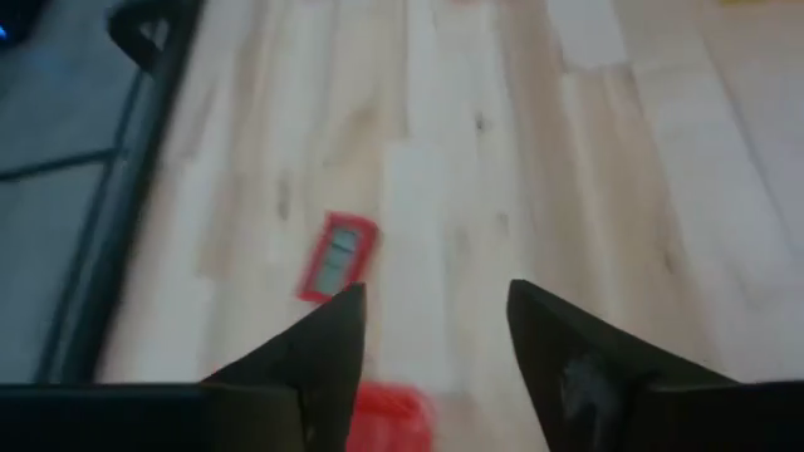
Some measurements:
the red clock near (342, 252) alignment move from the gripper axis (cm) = 5.3 to the left and 5.2 down
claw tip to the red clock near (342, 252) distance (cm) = 17.1
